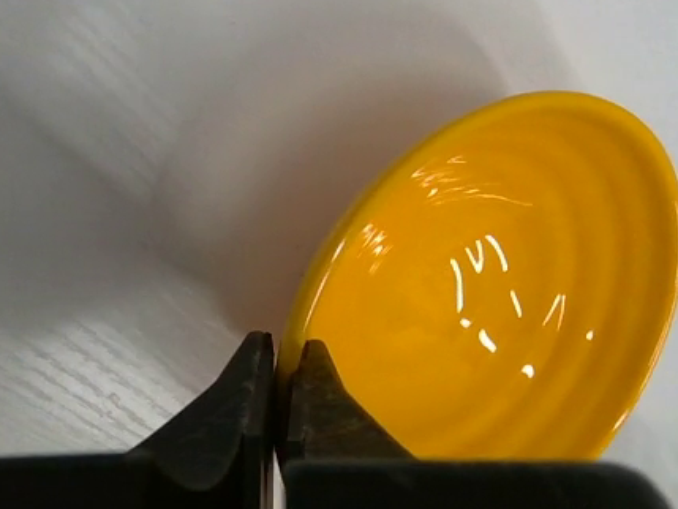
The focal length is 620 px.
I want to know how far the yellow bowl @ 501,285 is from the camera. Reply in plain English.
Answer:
Relative to the camera, the yellow bowl @ 501,285 sits at a depth of 186 mm.
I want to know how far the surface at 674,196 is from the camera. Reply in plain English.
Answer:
Relative to the camera, the surface at 674,196 sits at a depth of 164 mm.
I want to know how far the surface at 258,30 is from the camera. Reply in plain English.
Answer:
Relative to the camera, the surface at 258,30 sits at a depth of 145 mm.
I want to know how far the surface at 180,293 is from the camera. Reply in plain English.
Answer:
Relative to the camera, the surface at 180,293 sits at a depth of 157 mm.
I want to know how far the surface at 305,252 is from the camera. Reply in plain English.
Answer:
Relative to the camera, the surface at 305,252 sits at a depth of 171 mm.
